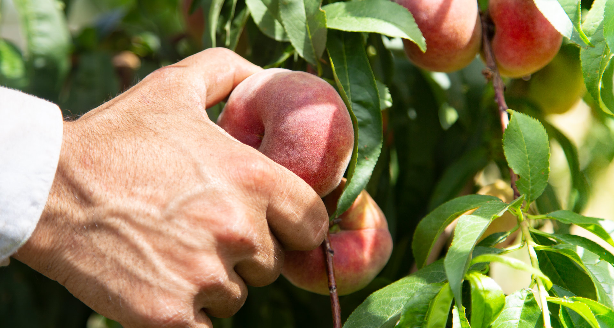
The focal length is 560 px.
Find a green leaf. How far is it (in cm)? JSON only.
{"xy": [359, 110], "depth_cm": 27.5}
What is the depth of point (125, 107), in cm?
25.2
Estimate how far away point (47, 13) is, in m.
0.43
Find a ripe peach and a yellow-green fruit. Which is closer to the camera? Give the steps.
Ripe peach: at (293, 124), depth ≈ 24.7 cm
Yellow-green fruit: at (555, 83), depth ≈ 37.6 cm
Depths: 24.7 < 37.6
Closer to the camera: ripe peach
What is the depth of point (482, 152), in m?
0.36
